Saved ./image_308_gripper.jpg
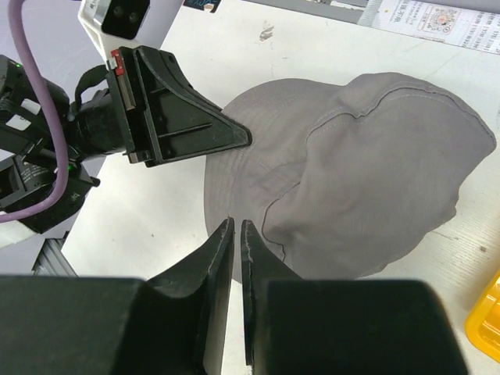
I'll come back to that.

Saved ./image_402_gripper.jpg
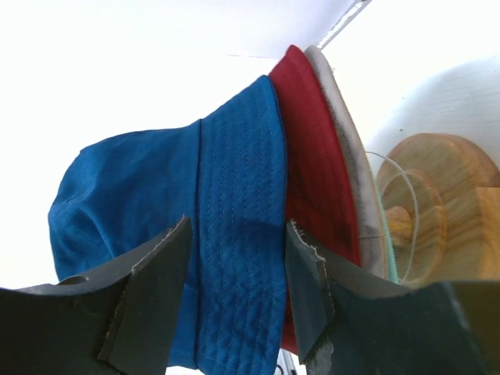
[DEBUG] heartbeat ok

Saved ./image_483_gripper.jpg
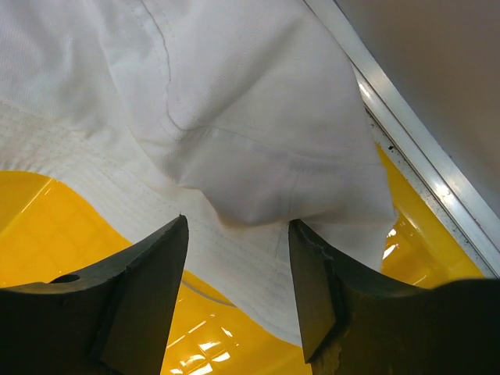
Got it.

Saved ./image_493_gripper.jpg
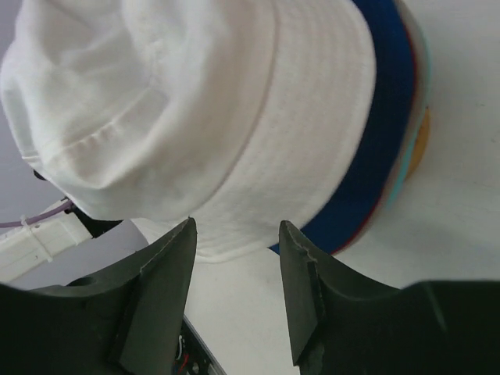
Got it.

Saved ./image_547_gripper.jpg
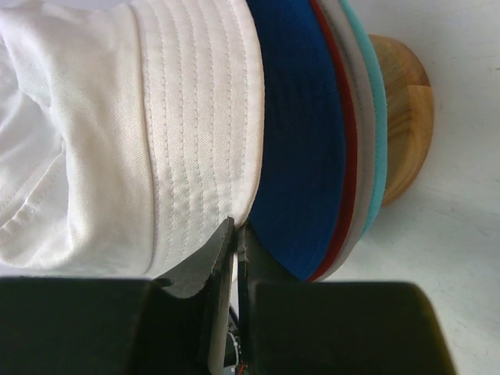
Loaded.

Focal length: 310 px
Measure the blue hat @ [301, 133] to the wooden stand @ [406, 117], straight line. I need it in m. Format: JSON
{"value_m": 0.108}
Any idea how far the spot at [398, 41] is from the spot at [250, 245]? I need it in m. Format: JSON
{"value_m": 0.224}
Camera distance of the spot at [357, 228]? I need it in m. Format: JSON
{"value_m": 0.185}
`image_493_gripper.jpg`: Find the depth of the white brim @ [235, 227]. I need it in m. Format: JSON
{"value_m": 0.197}
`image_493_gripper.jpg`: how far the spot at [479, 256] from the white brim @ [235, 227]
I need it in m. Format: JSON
{"value_m": 0.213}
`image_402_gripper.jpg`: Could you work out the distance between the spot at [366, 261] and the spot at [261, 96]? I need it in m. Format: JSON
{"value_m": 0.104}
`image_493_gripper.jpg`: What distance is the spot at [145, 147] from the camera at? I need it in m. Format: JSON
{"value_m": 0.153}
